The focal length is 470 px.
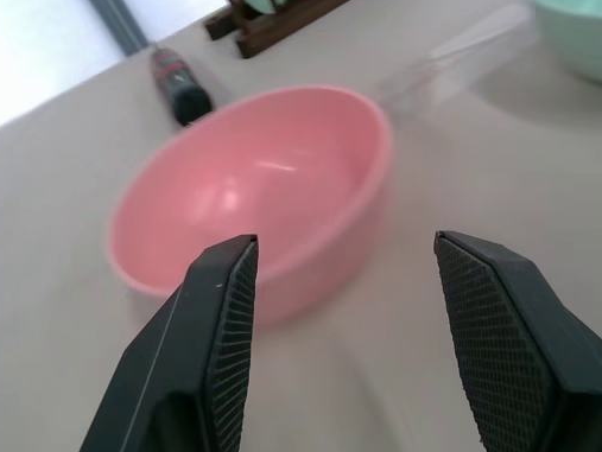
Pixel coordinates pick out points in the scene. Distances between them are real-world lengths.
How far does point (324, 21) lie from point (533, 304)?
46.4 centimetres

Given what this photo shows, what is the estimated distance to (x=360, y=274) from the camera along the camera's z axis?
0.724ft

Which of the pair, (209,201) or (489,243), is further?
(209,201)

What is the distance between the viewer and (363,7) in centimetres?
46.1

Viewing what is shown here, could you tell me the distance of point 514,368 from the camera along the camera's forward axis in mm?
68

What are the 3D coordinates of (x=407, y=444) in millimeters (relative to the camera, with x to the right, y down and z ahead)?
(36, 75, 161)

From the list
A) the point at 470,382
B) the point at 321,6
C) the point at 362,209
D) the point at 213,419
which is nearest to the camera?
the point at 213,419

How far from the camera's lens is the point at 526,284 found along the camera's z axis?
72 mm

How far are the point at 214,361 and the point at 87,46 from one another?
830 mm

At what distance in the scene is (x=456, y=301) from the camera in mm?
92

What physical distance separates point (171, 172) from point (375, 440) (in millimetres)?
180

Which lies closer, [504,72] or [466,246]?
[466,246]

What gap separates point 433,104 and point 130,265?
0.681 ft

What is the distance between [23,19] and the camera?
0.70m

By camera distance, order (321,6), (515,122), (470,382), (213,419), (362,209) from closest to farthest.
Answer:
(213,419) < (470,382) < (362,209) < (515,122) < (321,6)

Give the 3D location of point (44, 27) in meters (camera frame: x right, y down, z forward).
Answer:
(-0.401, -0.311, 0.716)

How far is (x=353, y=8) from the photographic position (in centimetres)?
46.9

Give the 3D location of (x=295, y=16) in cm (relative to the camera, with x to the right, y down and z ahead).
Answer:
(-0.6, -21.5, 46.8)

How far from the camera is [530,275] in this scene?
0.07 meters

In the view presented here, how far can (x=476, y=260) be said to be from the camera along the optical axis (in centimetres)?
8.0

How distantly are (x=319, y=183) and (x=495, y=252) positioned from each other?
19.2 cm

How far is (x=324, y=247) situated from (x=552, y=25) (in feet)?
0.56

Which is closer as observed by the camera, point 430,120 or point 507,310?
point 507,310
